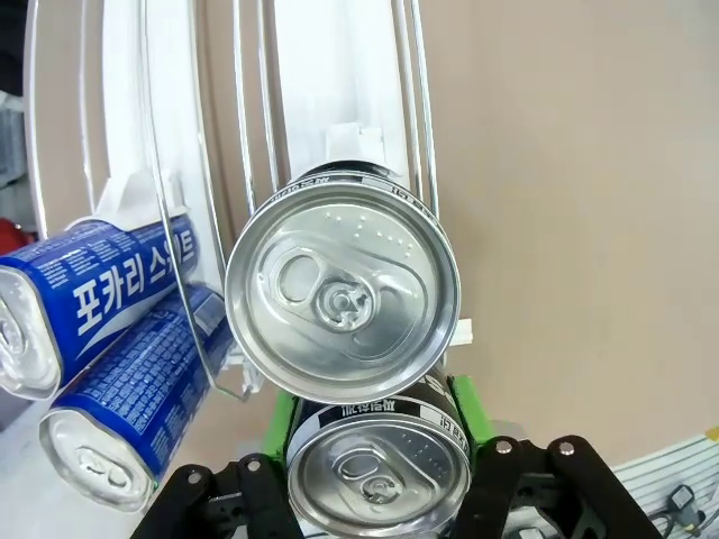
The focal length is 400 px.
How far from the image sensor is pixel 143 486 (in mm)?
118

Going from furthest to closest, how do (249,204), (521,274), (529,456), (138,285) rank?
1. (521,274)
2. (249,204)
3. (138,285)
4. (529,456)

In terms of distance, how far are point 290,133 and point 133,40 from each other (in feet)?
0.410

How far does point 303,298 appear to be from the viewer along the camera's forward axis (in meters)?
0.104

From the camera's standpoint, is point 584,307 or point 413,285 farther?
point 584,307

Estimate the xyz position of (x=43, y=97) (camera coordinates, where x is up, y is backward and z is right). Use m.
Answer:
(0.137, -0.196, -0.230)

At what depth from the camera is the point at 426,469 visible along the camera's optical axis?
0.110 metres

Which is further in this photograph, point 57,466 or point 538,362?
point 538,362

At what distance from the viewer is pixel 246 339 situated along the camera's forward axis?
105 mm

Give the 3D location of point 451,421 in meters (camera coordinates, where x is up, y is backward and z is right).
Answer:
(-0.038, -0.112, 0.024)

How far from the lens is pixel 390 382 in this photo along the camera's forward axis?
0.350 ft

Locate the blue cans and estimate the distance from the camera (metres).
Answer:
(125, 298), 0.144 metres

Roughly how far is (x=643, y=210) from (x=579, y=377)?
12.9 cm

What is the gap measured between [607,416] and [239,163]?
32.7 cm

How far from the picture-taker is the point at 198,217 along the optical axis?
222mm

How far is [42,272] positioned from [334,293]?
3.89 inches

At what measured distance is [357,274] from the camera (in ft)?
0.338

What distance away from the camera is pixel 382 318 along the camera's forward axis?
105mm

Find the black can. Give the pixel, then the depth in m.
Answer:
(378, 484), 0.111 m
